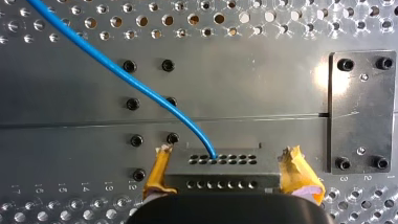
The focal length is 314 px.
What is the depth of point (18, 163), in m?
0.27
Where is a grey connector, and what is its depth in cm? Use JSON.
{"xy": [222, 159], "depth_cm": 11.4}
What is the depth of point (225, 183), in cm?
10.8
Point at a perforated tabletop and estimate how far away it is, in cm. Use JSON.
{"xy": [63, 202], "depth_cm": 27.2}
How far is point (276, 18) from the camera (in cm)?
24.6
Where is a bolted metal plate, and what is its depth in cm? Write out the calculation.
Pixel: (361, 110)
Edge pixels: (360, 173), (362, 52)
Span in pixels = √((362 − 360)² + (173 − 52)²) = 121 px
Actual span ≈ 9.9 cm
Distance from the camera = focal length × actual span / span in pixels = 314 × 9.9 / 121 = 25.7 cm
